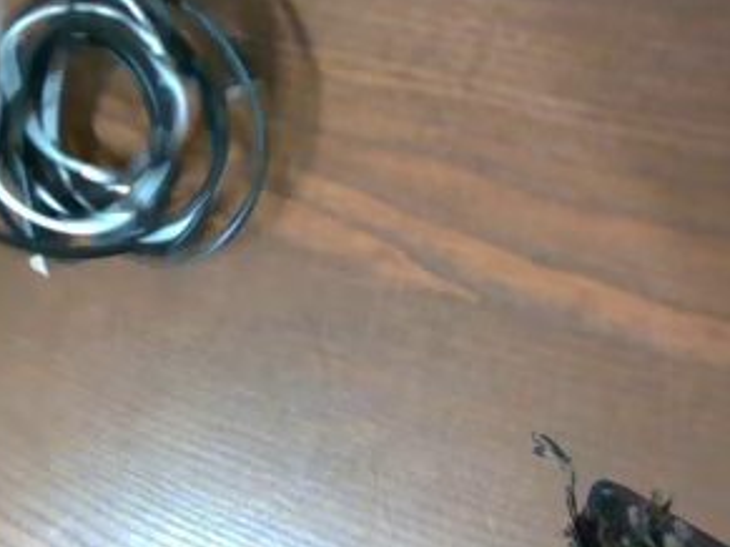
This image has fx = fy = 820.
the surface at (71, 503) depth (from camera): 13.8 in
the surface at (357, 23) depth from viewpoint: 14.5 in
true distance the surface at (500, 252) to the surface at (354, 86): 3.8 in
Euclidean distance the surface at (357, 23) to the surface at (214, 111): 2.9 in
